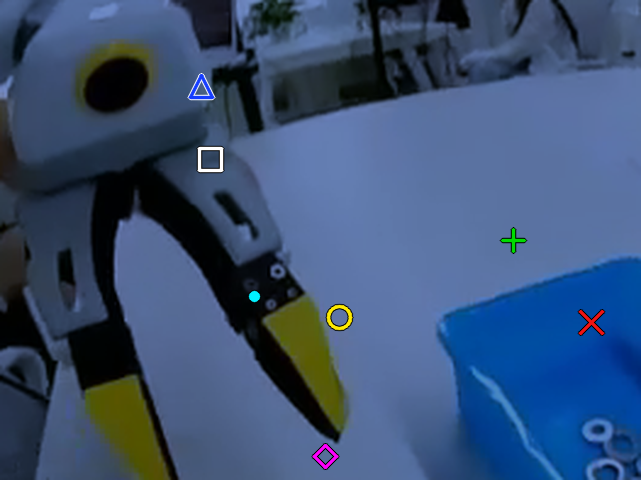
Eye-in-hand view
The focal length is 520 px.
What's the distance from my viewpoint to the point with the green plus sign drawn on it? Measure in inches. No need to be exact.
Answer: Close to 15 inches.
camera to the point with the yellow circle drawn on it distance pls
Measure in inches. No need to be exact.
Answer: About 13 inches from the camera.
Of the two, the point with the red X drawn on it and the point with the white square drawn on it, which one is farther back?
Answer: The point with the red X drawn on it.
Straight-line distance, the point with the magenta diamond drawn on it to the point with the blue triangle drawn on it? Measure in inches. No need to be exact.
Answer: About 7 inches apart.
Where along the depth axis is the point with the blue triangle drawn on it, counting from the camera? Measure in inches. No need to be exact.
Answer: It's roughly 7 inches from the lens.
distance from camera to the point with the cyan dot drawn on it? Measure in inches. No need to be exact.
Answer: Roughly 7 inches.
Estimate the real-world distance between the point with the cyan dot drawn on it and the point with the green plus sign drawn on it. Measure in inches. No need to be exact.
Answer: Somewhere around 10 inches.
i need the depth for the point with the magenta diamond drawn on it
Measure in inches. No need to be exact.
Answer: Around 9 inches.
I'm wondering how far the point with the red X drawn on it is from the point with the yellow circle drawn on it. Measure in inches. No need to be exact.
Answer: Estimated: 6 inches.
